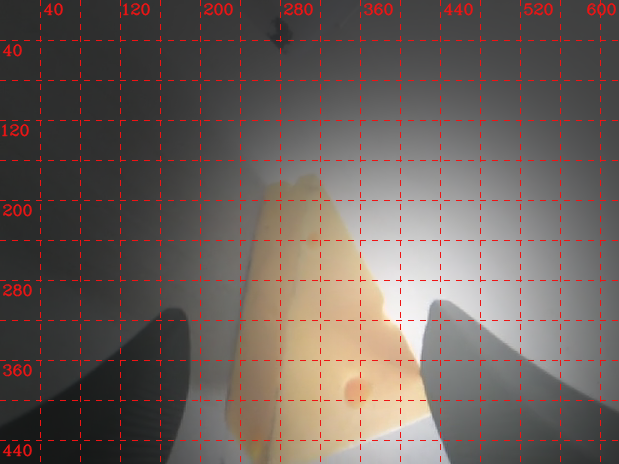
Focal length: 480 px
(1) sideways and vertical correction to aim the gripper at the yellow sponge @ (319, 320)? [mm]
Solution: 3 millimetres to the right / 10 millimetres up
